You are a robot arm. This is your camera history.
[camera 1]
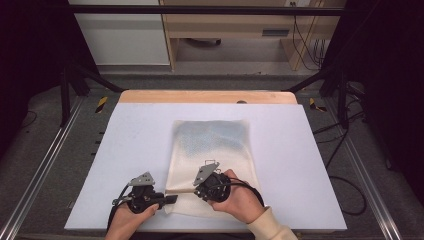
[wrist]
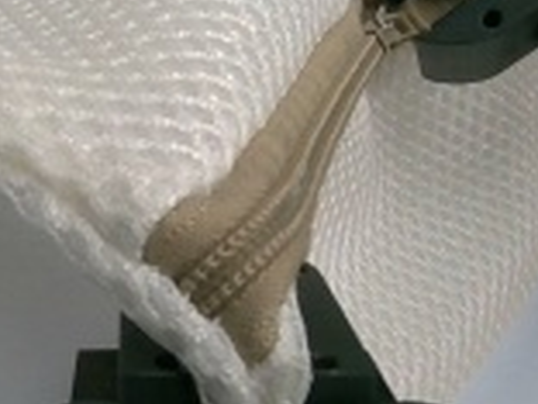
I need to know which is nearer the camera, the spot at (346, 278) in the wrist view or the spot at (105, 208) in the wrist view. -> The spot at (105, 208) in the wrist view, by the look of it.
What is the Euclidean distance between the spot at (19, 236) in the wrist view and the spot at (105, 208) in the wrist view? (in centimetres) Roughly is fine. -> 5cm
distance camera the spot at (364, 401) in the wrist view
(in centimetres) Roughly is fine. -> Depth: 7cm.
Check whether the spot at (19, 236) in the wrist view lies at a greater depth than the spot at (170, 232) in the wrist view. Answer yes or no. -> Yes.
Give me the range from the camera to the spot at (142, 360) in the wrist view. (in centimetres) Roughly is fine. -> Looks like 8cm.
